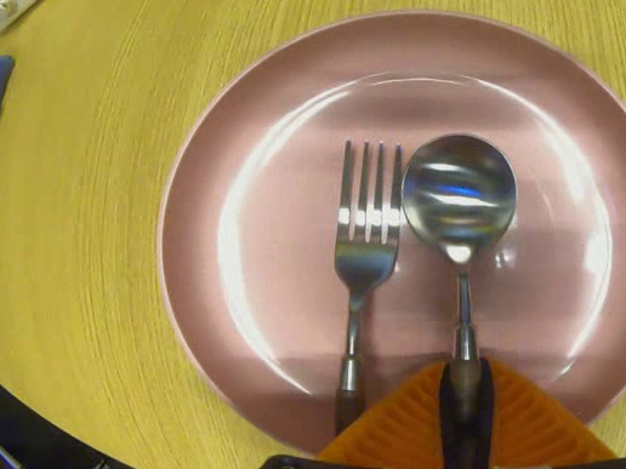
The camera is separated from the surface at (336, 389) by 14.9 cm.
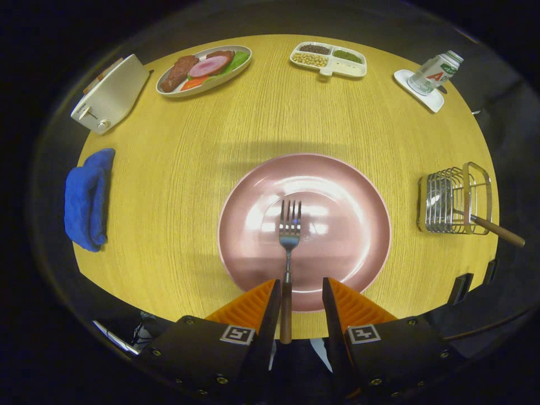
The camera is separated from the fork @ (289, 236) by 21.0 cm.
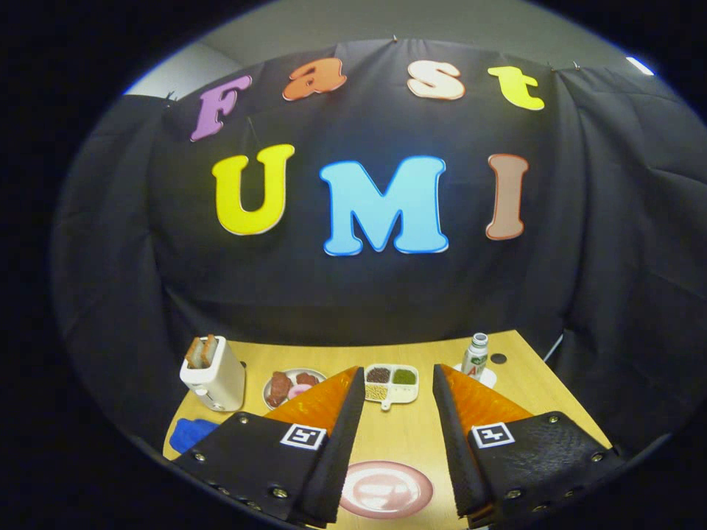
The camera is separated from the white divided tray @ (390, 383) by 57.2 cm.
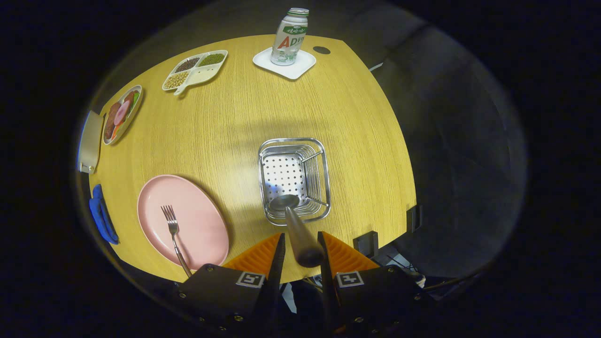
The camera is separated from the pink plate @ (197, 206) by 20.4 cm.
